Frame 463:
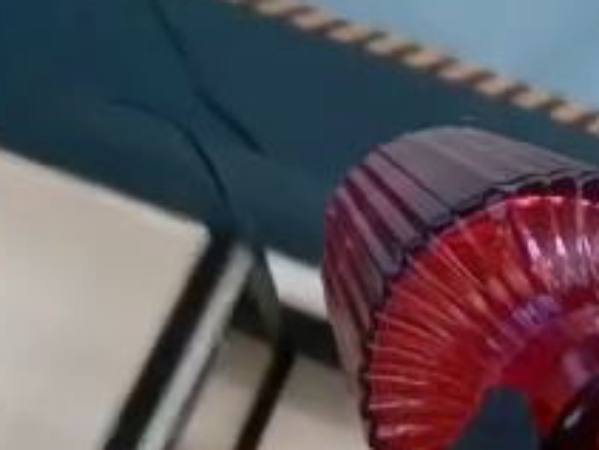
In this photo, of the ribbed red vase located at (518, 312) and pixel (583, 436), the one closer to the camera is pixel (583, 436).
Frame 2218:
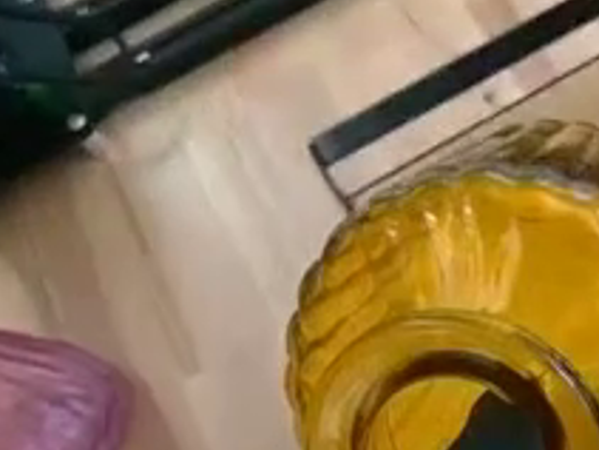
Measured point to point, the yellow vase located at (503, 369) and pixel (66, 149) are 48.5 centimeters apart.
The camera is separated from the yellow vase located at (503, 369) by 10.0 centimeters.
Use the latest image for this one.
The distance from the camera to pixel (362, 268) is 11.9 centimeters.
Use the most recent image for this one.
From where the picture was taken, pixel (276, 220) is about 49.0 centimeters away.
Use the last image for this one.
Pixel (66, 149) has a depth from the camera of 55.7 centimeters.
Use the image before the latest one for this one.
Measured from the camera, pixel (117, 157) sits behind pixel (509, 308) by 82.0 centimeters.
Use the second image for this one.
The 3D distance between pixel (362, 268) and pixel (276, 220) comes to 37.2 centimeters.
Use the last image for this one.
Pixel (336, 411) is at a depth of 11.0 centimeters.
